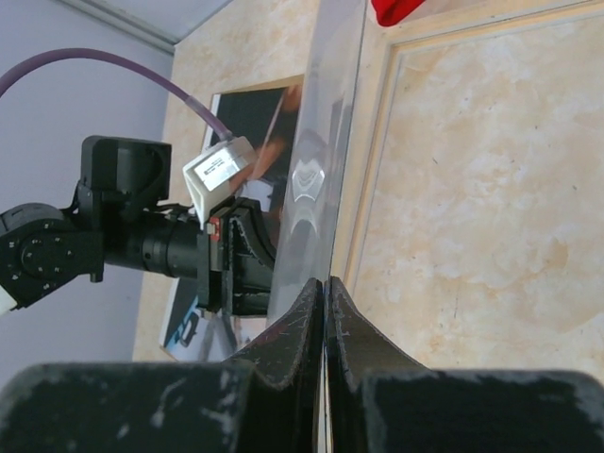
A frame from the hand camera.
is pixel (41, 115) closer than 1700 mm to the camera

yes

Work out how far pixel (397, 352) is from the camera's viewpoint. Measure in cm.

around 8.1 cm

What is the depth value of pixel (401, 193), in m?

around 0.363 m

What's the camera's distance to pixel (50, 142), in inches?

around 28.6 in

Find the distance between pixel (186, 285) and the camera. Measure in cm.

around 62.2 cm

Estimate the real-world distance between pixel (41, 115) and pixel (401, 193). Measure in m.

around 0.655 m

